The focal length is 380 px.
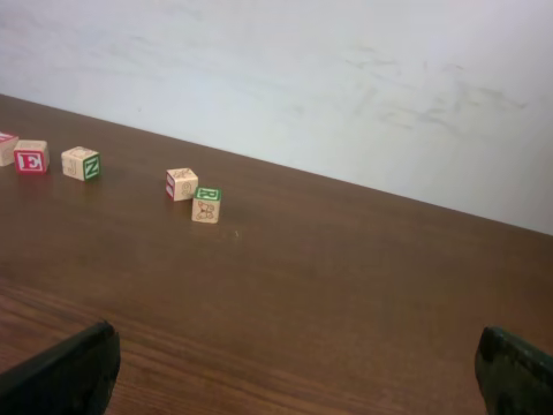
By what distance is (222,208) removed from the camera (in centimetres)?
48.2

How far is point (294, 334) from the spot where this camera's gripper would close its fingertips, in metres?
0.239

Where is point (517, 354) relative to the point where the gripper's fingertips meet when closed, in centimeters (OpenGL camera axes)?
(4.6, 0.4, 1.9)

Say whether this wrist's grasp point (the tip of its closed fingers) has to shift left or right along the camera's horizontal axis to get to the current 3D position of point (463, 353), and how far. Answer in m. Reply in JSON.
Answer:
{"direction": "right", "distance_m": 0.169}

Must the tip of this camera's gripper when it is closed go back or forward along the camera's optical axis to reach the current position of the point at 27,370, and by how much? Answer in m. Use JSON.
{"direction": "back", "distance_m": 0.026}

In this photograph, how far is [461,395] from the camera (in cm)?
29.4

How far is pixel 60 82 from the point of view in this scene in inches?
25.42

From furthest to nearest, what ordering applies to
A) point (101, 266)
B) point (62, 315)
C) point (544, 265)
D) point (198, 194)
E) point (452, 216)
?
point (452, 216), point (544, 265), point (198, 194), point (101, 266), point (62, 315)

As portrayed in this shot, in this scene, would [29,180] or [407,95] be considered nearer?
[29,180]

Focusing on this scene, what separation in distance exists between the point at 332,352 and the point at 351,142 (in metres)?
0.368

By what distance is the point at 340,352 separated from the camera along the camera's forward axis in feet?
1.029

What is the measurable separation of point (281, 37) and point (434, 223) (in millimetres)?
358

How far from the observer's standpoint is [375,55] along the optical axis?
52.6 centimetres

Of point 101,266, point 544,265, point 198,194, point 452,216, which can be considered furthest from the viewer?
point 452,216

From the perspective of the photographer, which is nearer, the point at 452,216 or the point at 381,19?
the point at 381,19

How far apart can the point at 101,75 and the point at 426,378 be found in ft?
2.079

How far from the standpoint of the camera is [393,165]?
1.957 ft

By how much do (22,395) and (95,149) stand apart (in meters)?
0.553

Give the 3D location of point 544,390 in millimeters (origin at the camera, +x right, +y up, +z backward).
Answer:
(50, -34, -67)

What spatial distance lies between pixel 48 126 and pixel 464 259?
2.123ft

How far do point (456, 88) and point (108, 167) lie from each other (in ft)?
1.644

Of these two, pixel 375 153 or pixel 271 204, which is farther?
pixel 375 153

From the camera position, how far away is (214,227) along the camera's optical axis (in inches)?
17.31

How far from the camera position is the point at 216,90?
59.9cm

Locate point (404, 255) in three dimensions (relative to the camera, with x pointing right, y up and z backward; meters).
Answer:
(0.162, -0.060, -0.463)

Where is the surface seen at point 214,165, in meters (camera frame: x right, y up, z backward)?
(-0.095, 0.065, -0.588)

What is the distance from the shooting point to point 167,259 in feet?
1.236
